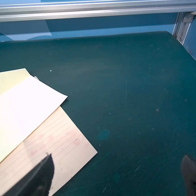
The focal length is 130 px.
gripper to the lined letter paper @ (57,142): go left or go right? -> The lined letter paper @ (57,142)? left.
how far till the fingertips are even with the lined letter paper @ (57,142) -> Roughly 0.075 m ahead of the tips.
